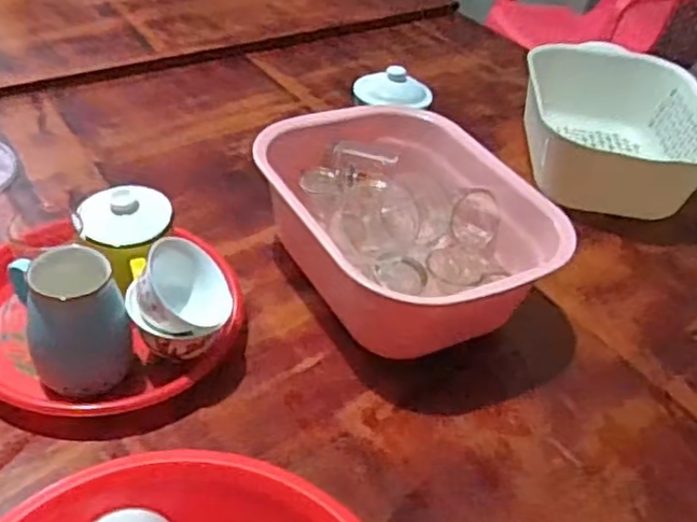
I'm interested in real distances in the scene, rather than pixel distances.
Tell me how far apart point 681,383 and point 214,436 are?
44.3 centimetres

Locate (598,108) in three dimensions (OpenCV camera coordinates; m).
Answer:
(0.347, -0.210, 1.031)

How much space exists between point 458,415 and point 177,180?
44.2cm

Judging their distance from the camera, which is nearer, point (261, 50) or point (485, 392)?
point (485, 392)

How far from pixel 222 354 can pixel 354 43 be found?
739 mm

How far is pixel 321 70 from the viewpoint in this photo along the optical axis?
1.09 metres

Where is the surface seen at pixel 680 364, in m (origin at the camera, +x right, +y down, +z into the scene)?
(0.321, 0.102, 0.696)

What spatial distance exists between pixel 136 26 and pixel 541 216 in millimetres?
724

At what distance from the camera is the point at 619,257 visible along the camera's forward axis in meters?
0.81

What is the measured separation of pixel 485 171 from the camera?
2.358 feet

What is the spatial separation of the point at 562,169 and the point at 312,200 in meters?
0.32

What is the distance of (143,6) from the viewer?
44.42 inches

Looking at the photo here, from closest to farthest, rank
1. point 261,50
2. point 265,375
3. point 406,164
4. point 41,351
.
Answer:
point 41,351 < point 265,375 < point 406,164 < point 261,50

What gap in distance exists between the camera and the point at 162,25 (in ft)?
3.59

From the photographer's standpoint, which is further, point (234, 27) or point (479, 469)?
point (234, 27)

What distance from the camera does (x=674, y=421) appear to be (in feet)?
2.08

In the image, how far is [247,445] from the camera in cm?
56.0

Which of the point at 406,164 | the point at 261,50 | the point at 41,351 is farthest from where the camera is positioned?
the point at 261,50

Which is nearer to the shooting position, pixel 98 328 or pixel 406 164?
pixel 98 328

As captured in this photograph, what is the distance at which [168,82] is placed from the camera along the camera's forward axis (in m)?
0.99

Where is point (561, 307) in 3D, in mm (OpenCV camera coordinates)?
(215, 49, 724)

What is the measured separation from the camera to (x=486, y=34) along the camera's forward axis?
1288 millimetres

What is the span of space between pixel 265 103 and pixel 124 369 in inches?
21.04
